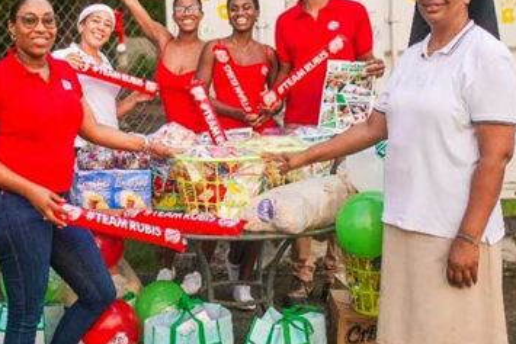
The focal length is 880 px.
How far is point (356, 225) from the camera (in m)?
3.63
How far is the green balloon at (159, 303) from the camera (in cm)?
418.8
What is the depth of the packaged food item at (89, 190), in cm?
419.5
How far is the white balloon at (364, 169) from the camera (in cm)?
463.7
